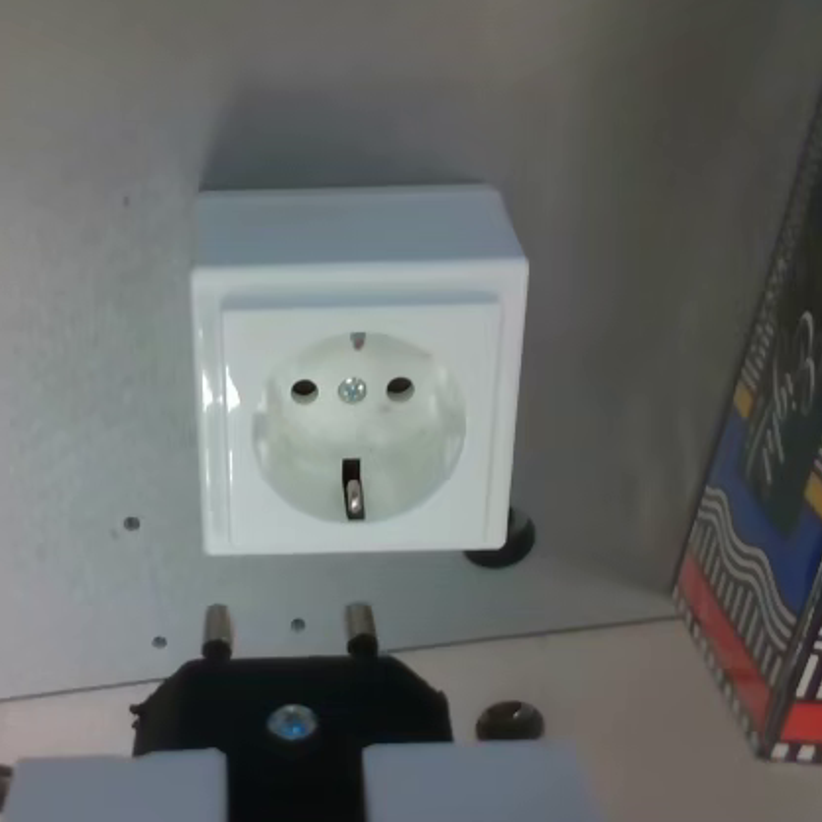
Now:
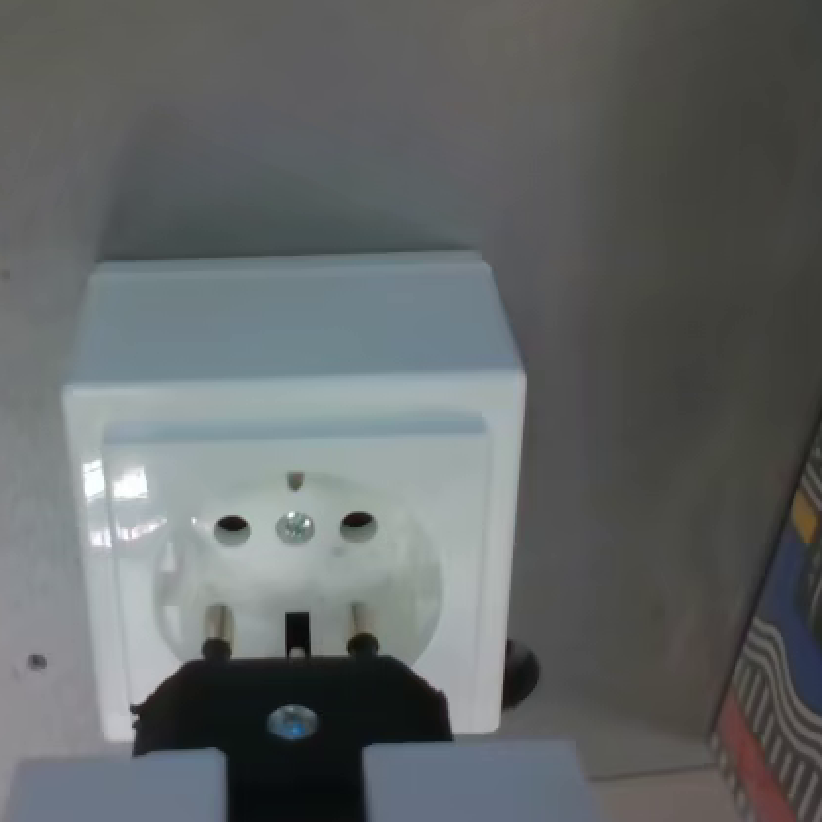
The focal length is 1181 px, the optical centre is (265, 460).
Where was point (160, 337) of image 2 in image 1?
[255, 239]
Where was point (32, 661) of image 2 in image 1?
[128, 523]
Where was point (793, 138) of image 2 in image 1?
[731, 98]
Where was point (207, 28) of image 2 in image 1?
[288, 10]
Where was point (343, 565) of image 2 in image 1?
[387, 421]
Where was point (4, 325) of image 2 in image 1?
[122, 242]
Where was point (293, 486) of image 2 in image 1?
[357, 346]
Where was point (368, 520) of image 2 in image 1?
[407, 385]
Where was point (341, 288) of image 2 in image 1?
[387, 208]
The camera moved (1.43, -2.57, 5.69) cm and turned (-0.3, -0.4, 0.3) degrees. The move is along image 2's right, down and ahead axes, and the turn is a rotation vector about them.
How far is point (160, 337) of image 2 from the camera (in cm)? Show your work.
In image 1: (255, 239)
Lens distortion: small
With the camera's turn undone = (255, 239) rotated by (0.3, 0.4, -0.3) degrees = (262, 233)
Shift in y = 233 - 337 = -104 px
Pixels from centre = 233 - 460 = -227 px
Depth = (focal length * move down - pixels from centre * move ahead) / shift = (1181 * (-2.57) - (-227) * 5.69) / (-104) = (-3035.17 - (-1291.63)) / (-104) = -1743.54 / (-104) = 16.8 cm
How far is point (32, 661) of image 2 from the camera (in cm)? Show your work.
In image 1: (128, 523)
Lens distortion: small
With the camera's turn undone = (128, 523) rotated by (0.3, 0.4, -0.3) degrees = (137, 517)
Shift in y = 517 - 661 = -144 px
Pixels from centre = 517 - 460 = 57 px
Depth = (focal length * move down - pixels from centre * move ahead) / shift = (1181 * (-2.57) - 57 * 5.69) / (-144) = (-3035.17 - 324.33) / (-144) = -3359.5 / (-144) = 23.3 cm
